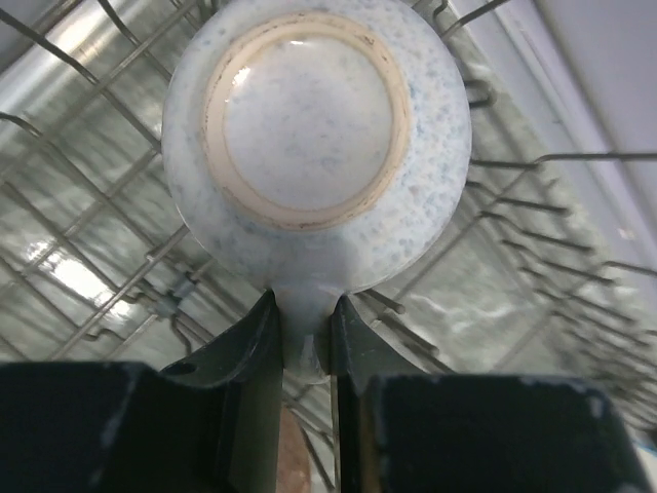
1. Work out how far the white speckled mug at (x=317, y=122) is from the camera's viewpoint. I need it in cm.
Approximately 11.2 centimetres.
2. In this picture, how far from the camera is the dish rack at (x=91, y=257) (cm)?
Looks like 25.1 centimetres.
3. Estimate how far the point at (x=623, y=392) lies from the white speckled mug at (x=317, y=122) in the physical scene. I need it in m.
My estimate is 0.476 metres.
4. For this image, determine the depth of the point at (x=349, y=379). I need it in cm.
The point at (x=349, y=379) sits about 6.8 centimetres away.
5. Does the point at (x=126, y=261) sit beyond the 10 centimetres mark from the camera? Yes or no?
yes
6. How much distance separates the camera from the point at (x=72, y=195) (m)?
Its depth is about 0.242 metres.
